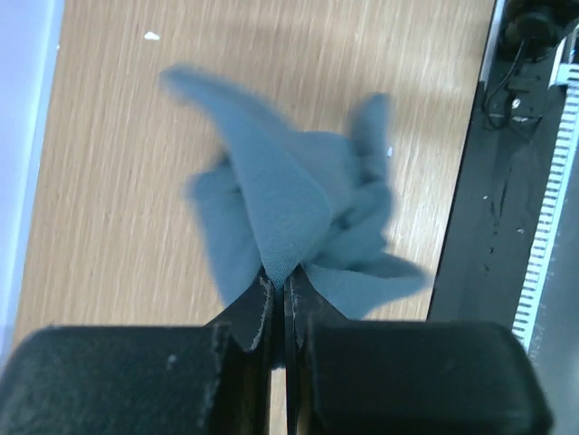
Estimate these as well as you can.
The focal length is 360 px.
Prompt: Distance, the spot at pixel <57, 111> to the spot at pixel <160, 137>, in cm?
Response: Roughly 21.8 cm.

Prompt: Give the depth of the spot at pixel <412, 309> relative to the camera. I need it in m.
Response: Depth: 0.497 m.

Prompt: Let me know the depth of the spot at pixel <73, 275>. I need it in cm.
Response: Somewhere near 62.6 cm.

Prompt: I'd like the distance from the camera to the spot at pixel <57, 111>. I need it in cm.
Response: The spot at pixel <57, 111> sits about 63.1 cm away.

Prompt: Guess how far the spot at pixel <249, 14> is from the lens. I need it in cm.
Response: Approximately 54.6 cm.

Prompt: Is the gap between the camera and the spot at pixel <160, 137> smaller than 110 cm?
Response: yes

